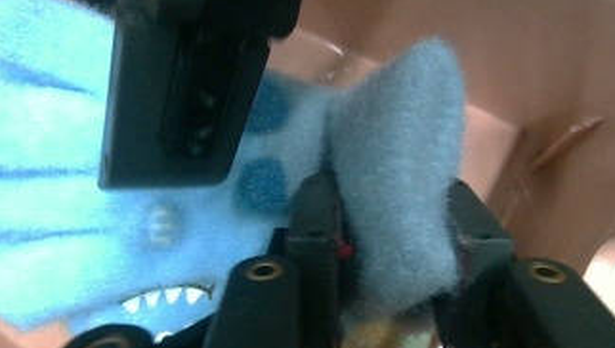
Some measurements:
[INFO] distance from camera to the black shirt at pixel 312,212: Not in this picture
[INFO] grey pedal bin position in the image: Grey pedal bin not visible
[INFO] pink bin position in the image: 549,50
